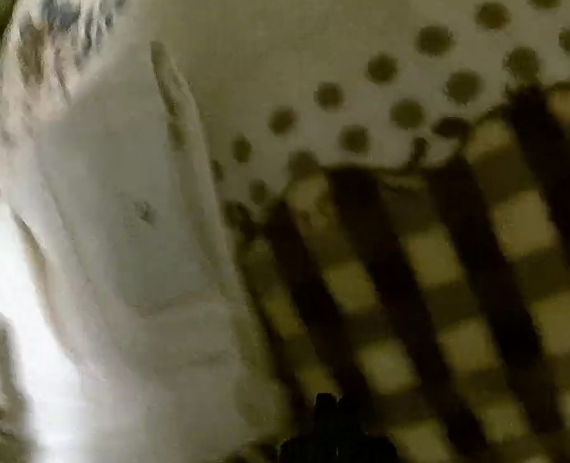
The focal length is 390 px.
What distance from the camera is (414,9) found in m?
0.116

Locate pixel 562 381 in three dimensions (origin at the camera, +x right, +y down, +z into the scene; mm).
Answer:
(96, 48, 101)

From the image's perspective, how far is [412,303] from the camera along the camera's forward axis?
0.427ft

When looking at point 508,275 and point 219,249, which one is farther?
point 219,249

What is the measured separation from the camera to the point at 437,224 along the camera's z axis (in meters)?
0.124

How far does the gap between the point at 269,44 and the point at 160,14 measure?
3.36 inches

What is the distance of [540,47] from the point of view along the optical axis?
0.318 feet

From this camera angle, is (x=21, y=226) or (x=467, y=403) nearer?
(x=467, y=403)

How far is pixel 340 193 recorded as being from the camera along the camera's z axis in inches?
5.57

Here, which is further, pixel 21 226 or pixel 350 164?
pixel 21 226

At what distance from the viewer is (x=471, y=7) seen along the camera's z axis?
10.7cm

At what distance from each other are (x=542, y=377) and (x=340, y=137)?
112mm

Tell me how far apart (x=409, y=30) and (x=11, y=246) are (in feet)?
0.928

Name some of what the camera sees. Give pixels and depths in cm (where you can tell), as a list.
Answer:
- blanket (558, 270): 10.1 cm
- white cloth (119, 270)

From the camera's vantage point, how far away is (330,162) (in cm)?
14.1

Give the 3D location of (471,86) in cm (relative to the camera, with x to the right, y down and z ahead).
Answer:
(5.9, -5.1, 11.1)

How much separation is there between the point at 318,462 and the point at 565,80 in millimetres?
136

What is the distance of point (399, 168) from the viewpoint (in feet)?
0.421
